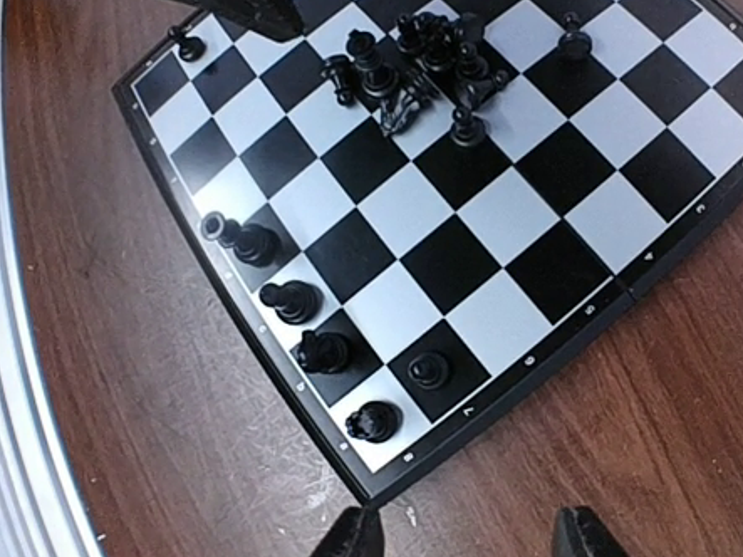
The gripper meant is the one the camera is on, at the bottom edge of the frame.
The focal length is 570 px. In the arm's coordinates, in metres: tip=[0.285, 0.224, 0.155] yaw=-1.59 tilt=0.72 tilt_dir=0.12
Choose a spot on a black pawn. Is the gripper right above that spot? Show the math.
Black pawn: pixel (294, 302)
Going straight down, the gripper lands at: (509, 458)
Error right in the picture ≈ -0.087 m
Error up in the picture ≈ 0.066 m
Picture right, in the arm's axes = (cos(yaw), sin(yaw)) = (cos(-1.59), sin(-1.59)) = (-0.019, -1.000)
Picture up, in the arm's axes = (-sin(yaw), cos(yaw)) = (1.000, -0.019)
Move = error right × picture right + error up × picture up = -0.087 × (-0.019, -1.000) + 0.066 × (1.000, -0.019) = (0.068, 0.086) m
Target = tip + move = (0.285, 0.224) + (0.068, 0.086) = (0.353, 0.310) m
Length of the move = √(0.068² + 0.086²) = 0.110 m
Lined up (within 0.02 m)? 0.110 ≥ 0.02, so no
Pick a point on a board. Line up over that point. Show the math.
Board: pixel (495, 254)
Going straight down, the gripper lands at: (509, 458)
Error right in the picture ≈ -0.002 m
Error up in the picture ≈ 0.085 m
Picture right, in the arm's axes = (cos(yaw), sin(yaw)) = (cos(-1.59), sin(-1.59)) = (-0.019, -1.000)
Picture up, in the arm's axes = (-sin(yaw), cos(yaw)) = (1.000, -0.019)
Move = error right × picture right + error up × picture up = -0.002 × (-0.019, -1.000) + 0.085 × (1.000, -0.019) = (0.085, 0.000) m
Target = tip + move = (0.285, 0.224) + (0.085, 0.000) = (0.370, 0.224) m
Length of the move = √(0.085² + 0.000²) = 0.085 m
Lined up already (within 0.02 m)? 0.085 ≥ 0.02, so no
